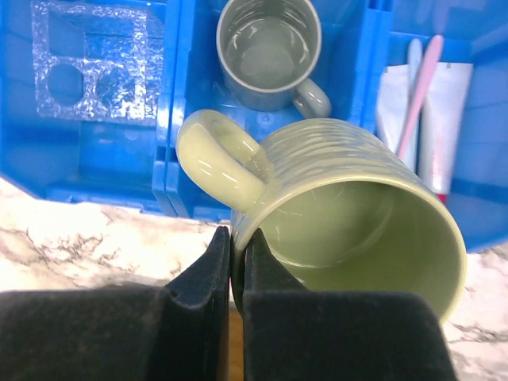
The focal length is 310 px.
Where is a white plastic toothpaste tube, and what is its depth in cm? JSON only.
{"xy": [445, 101], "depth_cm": 33.3}
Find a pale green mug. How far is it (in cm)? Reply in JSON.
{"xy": [344, 216], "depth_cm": 18.1}
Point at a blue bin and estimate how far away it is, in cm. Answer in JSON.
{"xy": [66, 160], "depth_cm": 34.3}
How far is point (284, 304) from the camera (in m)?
0.033
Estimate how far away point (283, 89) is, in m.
0.266
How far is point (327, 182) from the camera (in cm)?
10.5
